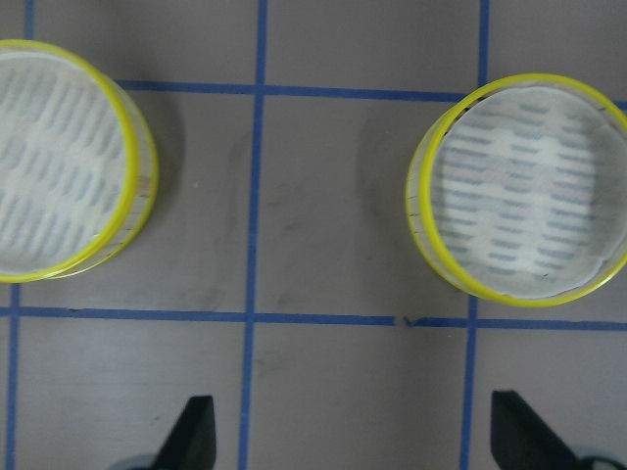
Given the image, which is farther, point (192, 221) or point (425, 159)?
point (192, 221)

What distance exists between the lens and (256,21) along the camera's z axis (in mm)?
472

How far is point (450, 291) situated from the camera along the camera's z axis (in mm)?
489

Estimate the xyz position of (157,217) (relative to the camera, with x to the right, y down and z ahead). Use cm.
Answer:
(-16.9, -1.5, 47.3)

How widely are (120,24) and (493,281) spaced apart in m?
0.467

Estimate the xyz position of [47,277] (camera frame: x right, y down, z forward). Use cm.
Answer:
(-24.1, 4.1, 40.1)

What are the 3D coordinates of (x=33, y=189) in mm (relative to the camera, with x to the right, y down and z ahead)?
(-275, -41, 435)

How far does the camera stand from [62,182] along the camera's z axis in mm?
435

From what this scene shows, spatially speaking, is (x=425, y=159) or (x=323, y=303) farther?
(x=323, y=303)

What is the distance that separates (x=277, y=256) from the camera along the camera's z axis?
1.571ft

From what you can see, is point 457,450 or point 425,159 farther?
point 457,450

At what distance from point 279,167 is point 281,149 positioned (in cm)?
2.0

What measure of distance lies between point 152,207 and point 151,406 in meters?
0.211

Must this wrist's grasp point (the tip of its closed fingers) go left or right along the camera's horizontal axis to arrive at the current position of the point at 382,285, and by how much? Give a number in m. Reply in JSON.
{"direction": "right", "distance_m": 0.057}

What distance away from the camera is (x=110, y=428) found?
476 mm

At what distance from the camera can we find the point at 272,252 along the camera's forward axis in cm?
47.9

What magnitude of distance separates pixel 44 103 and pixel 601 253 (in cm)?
57.1

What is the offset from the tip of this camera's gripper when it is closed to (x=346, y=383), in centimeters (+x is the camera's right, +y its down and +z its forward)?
(1.8, 10.2, 32.4)

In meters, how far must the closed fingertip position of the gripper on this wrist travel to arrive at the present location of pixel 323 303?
0.322

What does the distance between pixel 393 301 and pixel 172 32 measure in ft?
1.195

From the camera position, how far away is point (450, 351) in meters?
0.488

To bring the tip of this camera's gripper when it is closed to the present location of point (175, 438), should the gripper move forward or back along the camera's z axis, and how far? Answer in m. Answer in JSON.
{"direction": "back", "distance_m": 0.042}

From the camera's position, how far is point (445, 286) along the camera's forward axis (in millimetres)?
489

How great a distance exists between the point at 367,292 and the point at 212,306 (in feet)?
0.543

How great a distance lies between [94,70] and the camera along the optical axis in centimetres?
40.8
